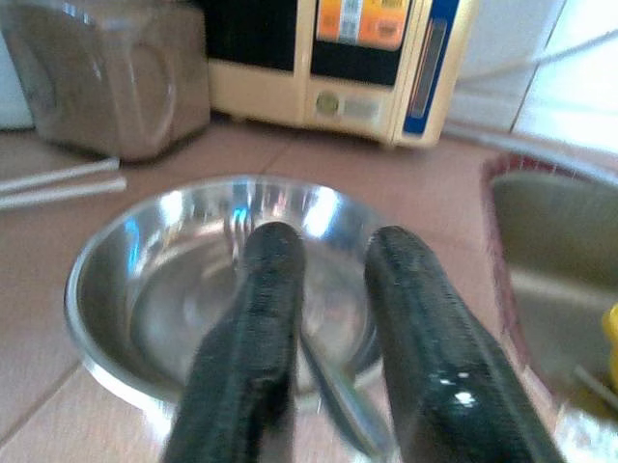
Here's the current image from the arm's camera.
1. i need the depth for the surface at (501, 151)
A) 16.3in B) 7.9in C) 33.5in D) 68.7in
A)
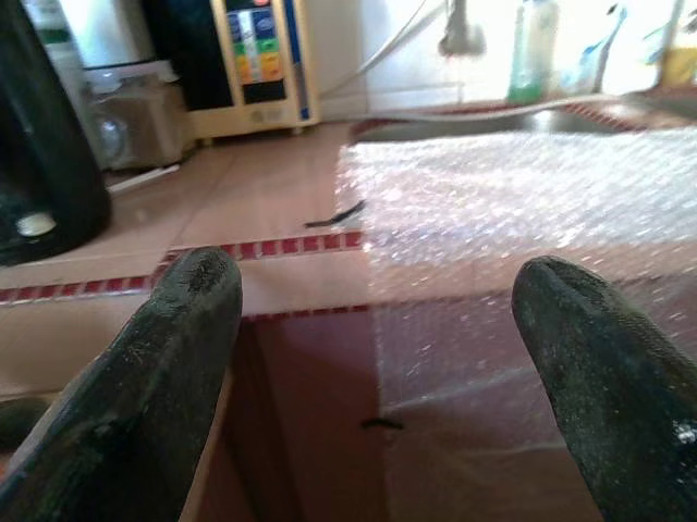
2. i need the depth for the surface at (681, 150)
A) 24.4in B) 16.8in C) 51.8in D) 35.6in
B)
